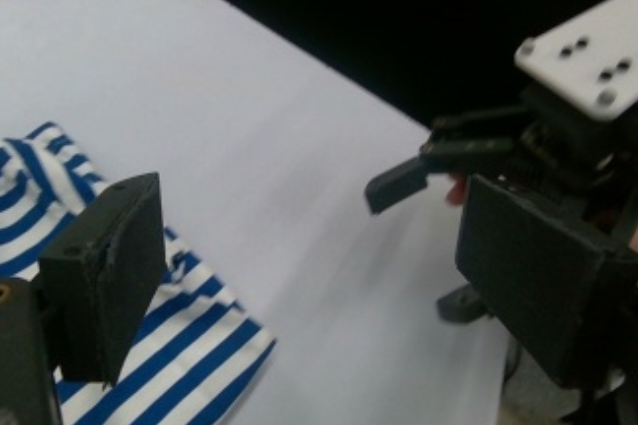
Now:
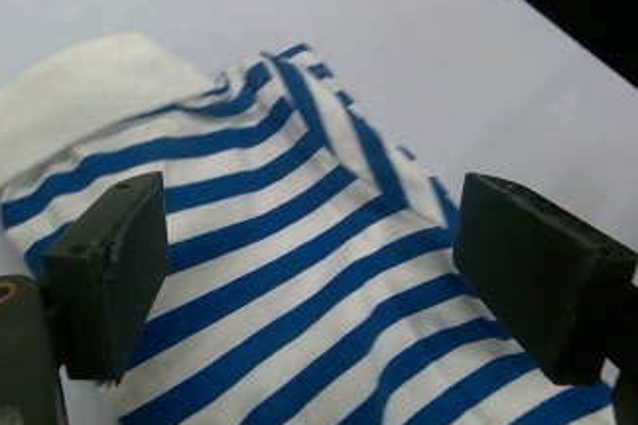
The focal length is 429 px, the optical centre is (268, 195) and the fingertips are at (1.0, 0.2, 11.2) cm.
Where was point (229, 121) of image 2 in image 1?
out of view
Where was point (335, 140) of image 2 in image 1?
[61, 195]
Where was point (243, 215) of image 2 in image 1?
out of view
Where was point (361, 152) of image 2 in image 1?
[80, 199]
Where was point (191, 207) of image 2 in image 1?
out of view
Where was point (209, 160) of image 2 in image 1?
out of view
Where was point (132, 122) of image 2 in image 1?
out of view
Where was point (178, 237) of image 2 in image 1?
out of view
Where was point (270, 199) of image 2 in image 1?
[18, 246]
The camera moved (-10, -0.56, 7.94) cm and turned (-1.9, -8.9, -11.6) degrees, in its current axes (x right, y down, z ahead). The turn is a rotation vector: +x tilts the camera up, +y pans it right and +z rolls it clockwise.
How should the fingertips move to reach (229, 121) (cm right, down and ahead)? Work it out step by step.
Match in image 1: out of view, so can't triangulate
Depth by eye ≈ 16.7 cm
Right of the camera = (x − centre x) × depth ÷ focal length = (229 − 268) × 16.7 ÷ 429 = -1.5 cm
Down from the camera = (y − centre y) × depth ÷ focal length = (121 − 195) × 16.7 ÷ 429 = -2.9 cm
Offset = (right, down, depth) − fingertips = (-1.5, -2.9, 16.7) − (1.0, 0.2, 11.2) = (-2.5, -3.1, 5.5) cm
Is that point where the fingertips would close? no
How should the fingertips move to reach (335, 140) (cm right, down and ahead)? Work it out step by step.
Match in image 1: (61, 195)
Lens distortion: small
Corrected for the turn = (61, 195) rotated by (1.9, 8.9, 11.6) degrees = (143, 148)
Disparity in x = 143 − 335 = -192 px
Pixels from centre = 143 − 268 = -125 px
Depth = (focal length × move right − pixels from centre × move ahead) ÷ disparity = (429 × (-10) − (-125) × 7.94) ÷ (-192) = (-4290 − (-992.5)) ÷ (-192) = -3297.5 ÷ (-192) = 17.2 cm
Right of the camera = (x − centre x) × depth ÷ focal length = (335 − 268) × 17.2 ÷ 429 = 2.7 cm
Down from the camera = (y − centre y) × depth ÷ focal length = (140 − 195) × 17.2 ÷ 429 = -2.2 cm
Offset = (right, down, depth) − fingertips = (2.7, -2.2, 17.2) − (1.0, 0.2, 11.2) = (1.7, -2.4, 6.0) cm
Is that point where the fingertips would close? no
